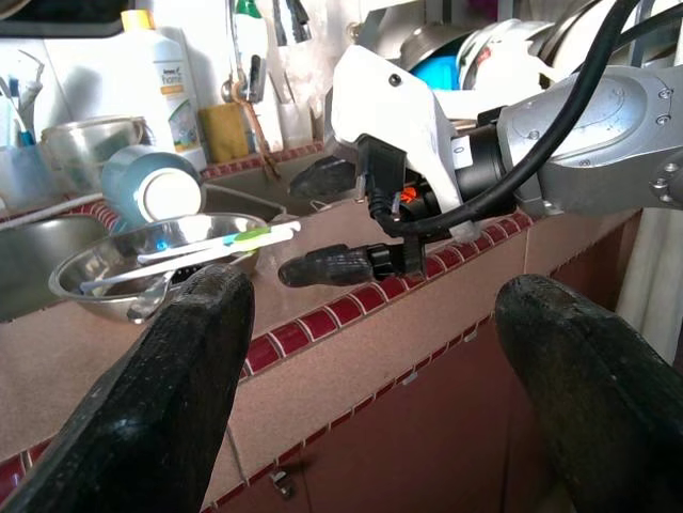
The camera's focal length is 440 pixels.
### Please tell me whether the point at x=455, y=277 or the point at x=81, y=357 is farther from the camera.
The point at x=455, y=277.

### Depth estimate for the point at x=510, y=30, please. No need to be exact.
700 mm.

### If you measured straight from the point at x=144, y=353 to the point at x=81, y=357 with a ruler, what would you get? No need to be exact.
211 mm.

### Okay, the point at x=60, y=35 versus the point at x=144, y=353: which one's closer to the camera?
The point at x=144, y=353.

